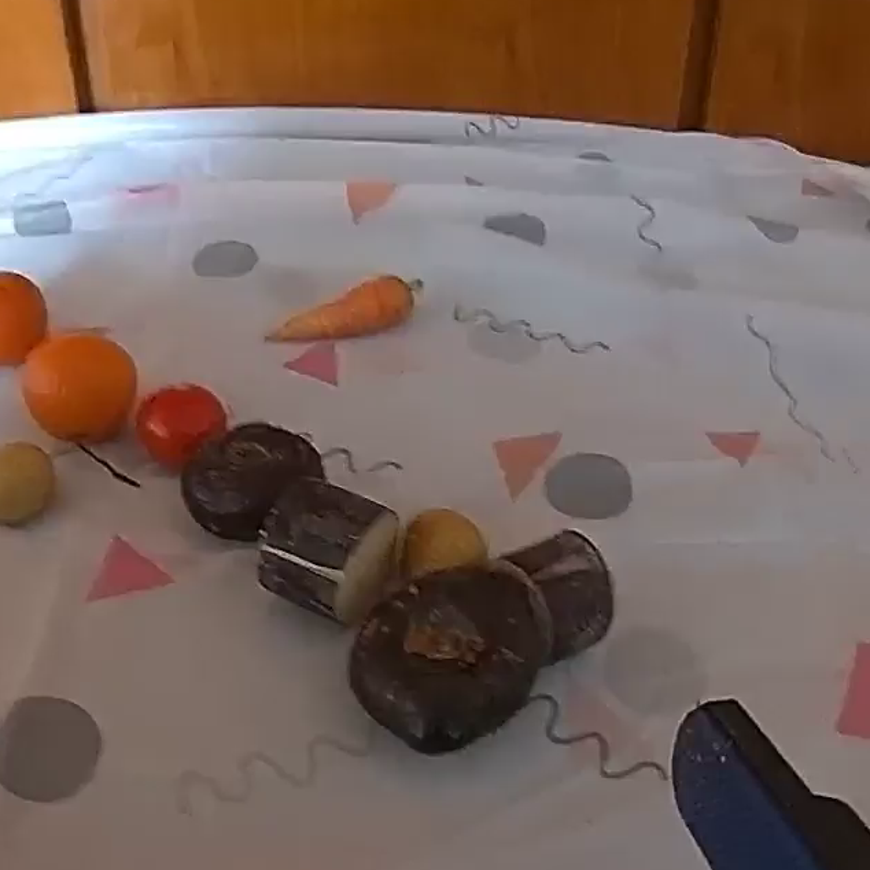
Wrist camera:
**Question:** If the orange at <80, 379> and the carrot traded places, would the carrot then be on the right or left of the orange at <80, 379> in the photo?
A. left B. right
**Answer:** A. left

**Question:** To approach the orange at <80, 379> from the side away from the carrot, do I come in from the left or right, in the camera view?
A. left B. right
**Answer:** A. left

